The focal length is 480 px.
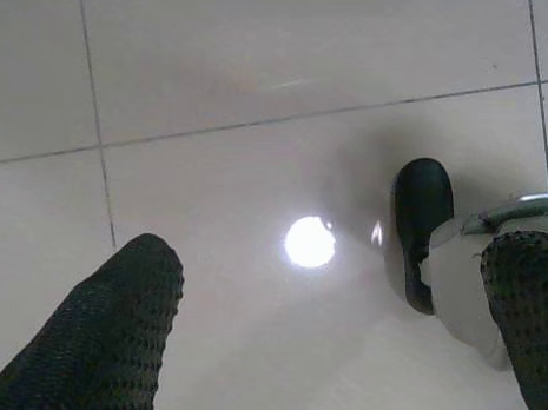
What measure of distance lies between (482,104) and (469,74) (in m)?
0.042

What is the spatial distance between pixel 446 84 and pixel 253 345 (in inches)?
15.51

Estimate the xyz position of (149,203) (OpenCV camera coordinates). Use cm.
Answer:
(-15.5, -0.2, 60.5)

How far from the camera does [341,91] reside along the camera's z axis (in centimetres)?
56.9

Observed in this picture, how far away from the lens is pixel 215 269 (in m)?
0.600

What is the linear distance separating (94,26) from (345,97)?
12.34 inches

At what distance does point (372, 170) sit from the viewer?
583 millimetres

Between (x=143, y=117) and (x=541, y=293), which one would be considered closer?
(x=541, y=293)

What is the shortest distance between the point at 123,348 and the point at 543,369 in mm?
67

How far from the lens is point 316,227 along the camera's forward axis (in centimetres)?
58.8

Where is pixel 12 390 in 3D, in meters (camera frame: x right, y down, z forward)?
(-0.031, 0.022, 0.057)

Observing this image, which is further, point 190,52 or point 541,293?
point 190,52

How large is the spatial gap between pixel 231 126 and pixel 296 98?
0.085 metres

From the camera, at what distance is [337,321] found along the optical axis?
589mm

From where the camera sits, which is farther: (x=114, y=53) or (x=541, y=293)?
(x=114, y=53)

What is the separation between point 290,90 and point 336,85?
0.179 feet

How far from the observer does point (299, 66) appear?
572 millimetres

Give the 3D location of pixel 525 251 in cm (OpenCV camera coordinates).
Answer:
(4.6, 0.8, 8.5)

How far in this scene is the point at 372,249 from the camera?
583 mm

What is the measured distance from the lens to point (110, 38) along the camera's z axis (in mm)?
593

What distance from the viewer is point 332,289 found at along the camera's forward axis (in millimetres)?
587
